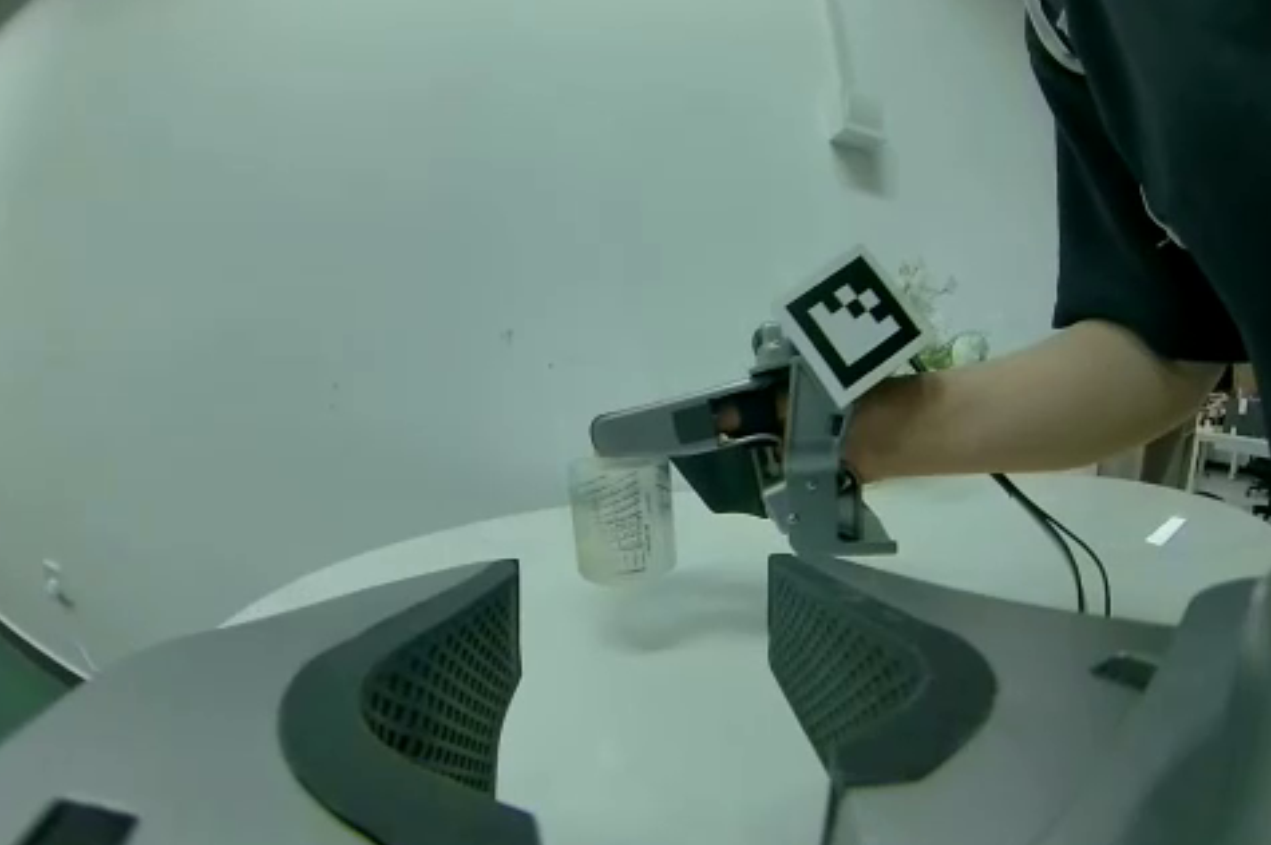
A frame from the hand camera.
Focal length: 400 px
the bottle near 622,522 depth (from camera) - 23 centimeters
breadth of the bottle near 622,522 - 6 centimeters
